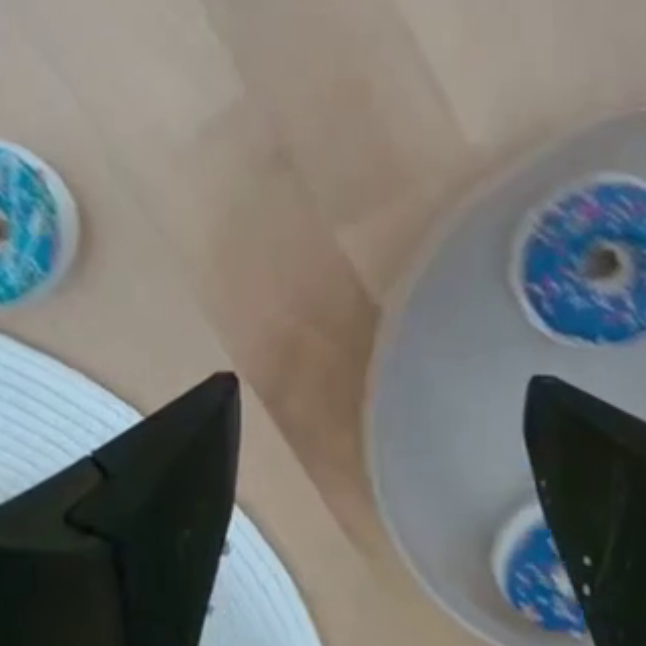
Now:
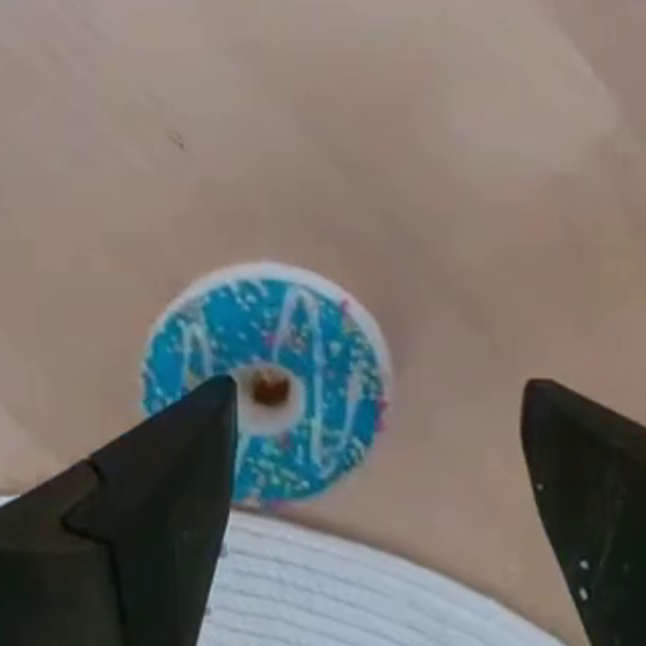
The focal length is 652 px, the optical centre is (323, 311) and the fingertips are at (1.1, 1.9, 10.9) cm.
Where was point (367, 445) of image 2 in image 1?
[42, 265]
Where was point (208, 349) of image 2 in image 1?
out of view
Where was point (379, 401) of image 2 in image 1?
[55, 237]
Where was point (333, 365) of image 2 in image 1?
[23, 207]
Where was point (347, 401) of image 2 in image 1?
[29, 232]
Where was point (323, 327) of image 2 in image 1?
[20, 182]
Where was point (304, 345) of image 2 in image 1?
[6, 190]
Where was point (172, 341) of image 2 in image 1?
out of view
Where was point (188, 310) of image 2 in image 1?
out of view
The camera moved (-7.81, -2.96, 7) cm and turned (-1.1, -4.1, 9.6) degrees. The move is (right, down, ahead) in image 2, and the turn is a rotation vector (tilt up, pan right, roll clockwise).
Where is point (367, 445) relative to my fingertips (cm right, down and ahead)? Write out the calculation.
Same point in image 1: (42, 265)
Lens distortion: small
Without the rotation = (42, 265) rotated by (1.1, 4.1, -9.6) degrees = (91, 296)
Parallax in x = 91 - 367 = -276 px
Pixels from centre = 91 - 323 = -232 px
Depth = (focal length · move right - pixels from centre · move ahead) / parallax = (652 · (-7.81) - (-232) · 7) / (-276) = (-5092.12 - (-1624)) / (-276) = -3468.12 / (-276) = 12.6 cm
Right of the camera = (x - centre x) · depth / focal length = (367 - 323) · 12.6 / 652 = 0.9 cm
Down from the camera = (y - centre y) · depth / focal length = (445 - 311) · 12.6 / 652 = 2.6 cm
From the fingertips = (right, down, depth) - fingertips = (0.9, 2.6, 12.6) - (1.1, 1.9, 10.9) = (-0.2, 0.7, 1.7) cm
Between the fingers? maybe
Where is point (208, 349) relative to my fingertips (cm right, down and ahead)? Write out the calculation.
Same point in image 1: out of view, so can't triangulate
Depth ≈ 12.3 cm
Right of the camera = (x - centre x) · depth / focal length = (208 - 323) · 12.3 / 652 = -2.2 cm
Down from the camera = (y - centre y) · depth / focal length = (349 - 311) · 12.3 / 652 = 0.7 cm
From the fingertips = (right, down, depth) - fingertips = (-2.2, 0.7, 12.3) - (1.1, 1.9, 10.9) = (-3.3, -1.2, 1.4) cm
Between the fingers? no
